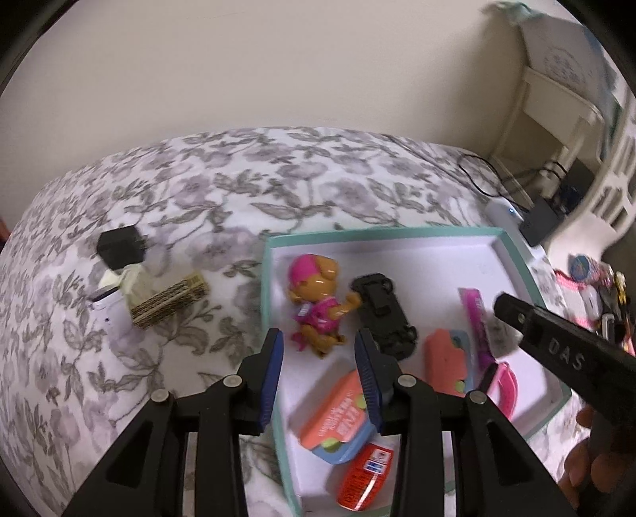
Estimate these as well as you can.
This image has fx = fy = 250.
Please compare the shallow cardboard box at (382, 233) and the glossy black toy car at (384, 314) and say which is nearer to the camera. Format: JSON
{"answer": "glossy black toy car"}
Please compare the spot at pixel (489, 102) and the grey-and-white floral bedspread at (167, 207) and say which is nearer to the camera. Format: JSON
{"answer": "grey-and-white floral bedspread at (167, 207)"}
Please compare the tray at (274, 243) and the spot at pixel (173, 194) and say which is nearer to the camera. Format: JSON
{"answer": "tray at (274, 243)"}
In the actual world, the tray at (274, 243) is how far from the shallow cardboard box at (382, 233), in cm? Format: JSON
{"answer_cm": 10.1}
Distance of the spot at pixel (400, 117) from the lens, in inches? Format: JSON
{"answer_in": 15.9}
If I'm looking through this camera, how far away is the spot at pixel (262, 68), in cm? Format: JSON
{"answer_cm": 31.6}
